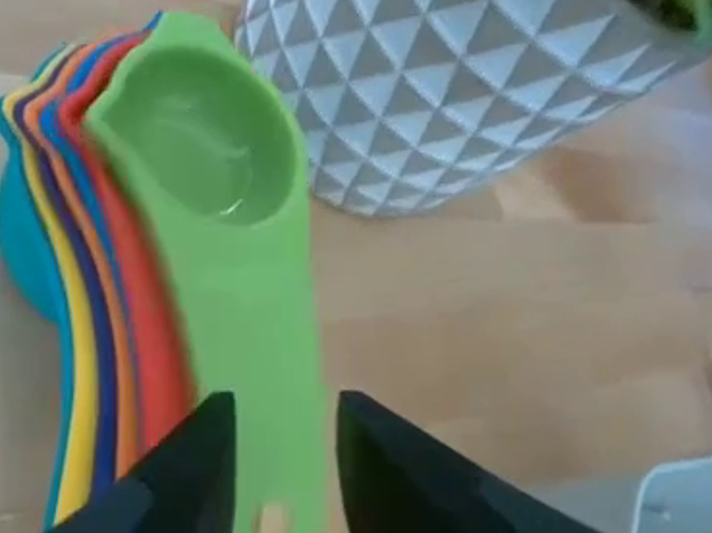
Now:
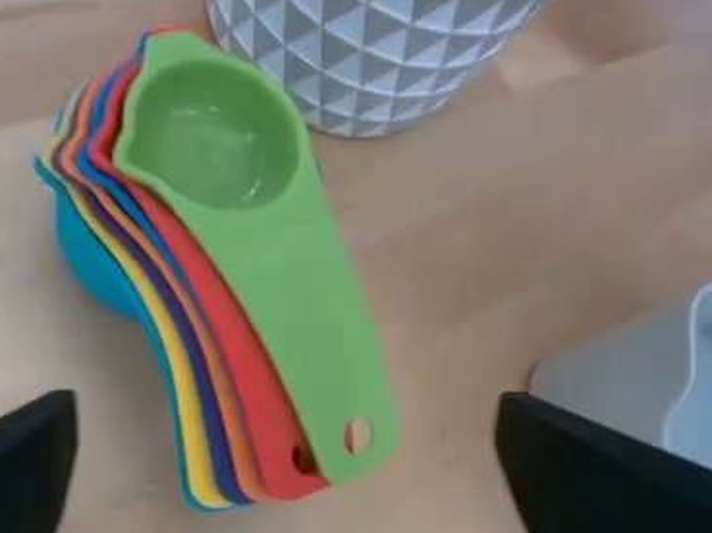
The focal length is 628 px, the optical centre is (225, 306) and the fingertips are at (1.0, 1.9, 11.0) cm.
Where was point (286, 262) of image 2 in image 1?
[246, 297]
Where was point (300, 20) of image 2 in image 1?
[326, 68]
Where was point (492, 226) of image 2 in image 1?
[454, 343]
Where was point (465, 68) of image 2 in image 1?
[475, 173]
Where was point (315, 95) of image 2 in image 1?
[317, 152]
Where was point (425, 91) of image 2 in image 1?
[427, 184]
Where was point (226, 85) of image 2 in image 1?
[233, 90]
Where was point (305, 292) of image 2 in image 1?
[258, 338]
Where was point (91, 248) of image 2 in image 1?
[25, 217]
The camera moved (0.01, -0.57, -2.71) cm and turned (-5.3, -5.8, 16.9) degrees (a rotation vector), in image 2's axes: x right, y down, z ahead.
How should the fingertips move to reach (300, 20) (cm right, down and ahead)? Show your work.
In image 1: (326, 68)
Lens distortion: small
With the camera's turn undone = (326, 68) rotated by (5.3, 5.8, -16.9) degrees = (310, -35)
Disparity in y = -35 - 20 = -55 px
Pixels from centre = -35 - 306 = -341 px
Depth = (focal length × move down - pixels from centre × move ahead) / disparity = (628 × (-0.57) - (-341) × (-2.71)) / (-55) = (-357.96 - 924.11) / (-55) = -1282.07 / (-55) = 23.3 cm
Right of the camera = (x - centre x) × depth / focal length = (300 - 225) × 23.3 / 628 = 2.8 cm
Down from the camera = (y - centre y) × depth / focal length = (20 - 306) × 23.3 / 628 = -10.6 cm
Offset = (right, down, depth) - fingertips = (2.8, -10.6, 23.3) - (1.0, 1.9, 11.0) = (1.8, -12.5, 12.3) cm
Between the fingers? no
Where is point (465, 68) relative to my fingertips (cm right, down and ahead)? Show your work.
In image 1: (475, 173)
Lens distortion: small
With the camera's turn undone = (475, 173) rotated by (5.3, 5.8, -16.9) degrees = (497, 22)
Disparity in y = 22 - 68 = -46 px
Pixels from centre = 22 - 306 = -284 px
Depth = (focal length × move down - pixels from centre × move ahead) / disparity = (628 × (-0.57) - (-284) × (-2.71)) / (-46) = (-357.96 - 769.64) / (-46) = -1127.6 / (-46) = 24.5 cm
Right of the camera = (x - centre x) × depth / focal length = (465 - 225) × 24.5 / 628 = 9.4 cm
Down from the camera = (y - centre y) × depth / focal length = (68 - 306) × 24.5 / 628 = -9.3 cm
Offset = (right, down, depth) - fingertips = (9.4, -9.3, 24.5) - (1.0, 1.9, 11.0) = (8.4, -11.2, 13.5) cm
Between the fingers? no
